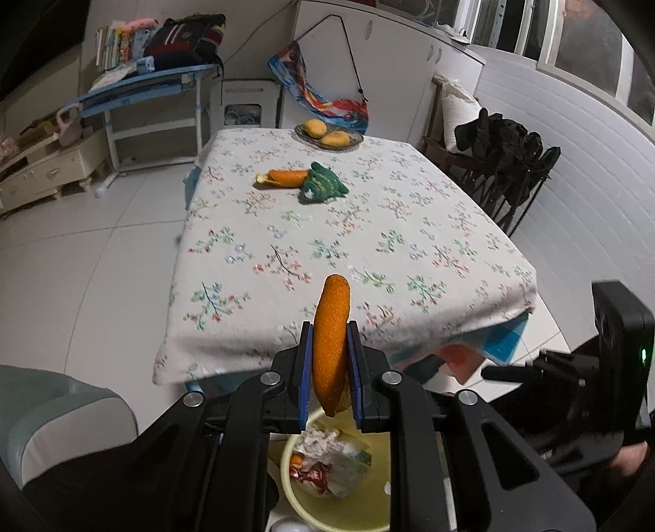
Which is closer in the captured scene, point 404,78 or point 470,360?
point 470,360

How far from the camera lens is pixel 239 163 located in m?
0.38

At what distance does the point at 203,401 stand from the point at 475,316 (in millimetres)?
303

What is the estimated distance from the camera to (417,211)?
36.7 cm

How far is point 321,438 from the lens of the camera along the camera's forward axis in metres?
0.43

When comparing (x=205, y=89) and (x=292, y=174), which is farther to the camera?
(x=205, y=89)

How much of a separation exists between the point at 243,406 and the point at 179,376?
0.15 metres

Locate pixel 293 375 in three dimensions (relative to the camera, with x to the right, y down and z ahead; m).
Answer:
(-0.011, 0.037, 0.080)

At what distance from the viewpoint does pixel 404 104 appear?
4.022 ft

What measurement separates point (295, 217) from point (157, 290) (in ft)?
2.08

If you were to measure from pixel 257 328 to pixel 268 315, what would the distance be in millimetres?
15

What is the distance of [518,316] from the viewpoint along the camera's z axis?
1.107 ft

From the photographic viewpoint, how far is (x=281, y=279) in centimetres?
22.6

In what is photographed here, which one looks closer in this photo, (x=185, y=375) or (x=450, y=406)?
(x=450, y=406)

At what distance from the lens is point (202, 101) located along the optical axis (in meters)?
1.01

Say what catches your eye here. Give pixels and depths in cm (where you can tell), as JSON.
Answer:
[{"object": "pale green seat", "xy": [53, 418]}, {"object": "orange peel", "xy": [330, 340], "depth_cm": 10.5}, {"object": "floral tablecloth", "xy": [409, 246], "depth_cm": 29.9}, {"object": "pale yellow bin", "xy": [360, 503]}, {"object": "green wrapper", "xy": [324, 184], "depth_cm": 32.1}, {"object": "blue desk", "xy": [143, 90], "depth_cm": 66.9}]

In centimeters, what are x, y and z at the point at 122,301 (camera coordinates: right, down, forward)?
(-64.7, 11.3, 60.7)

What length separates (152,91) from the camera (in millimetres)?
681
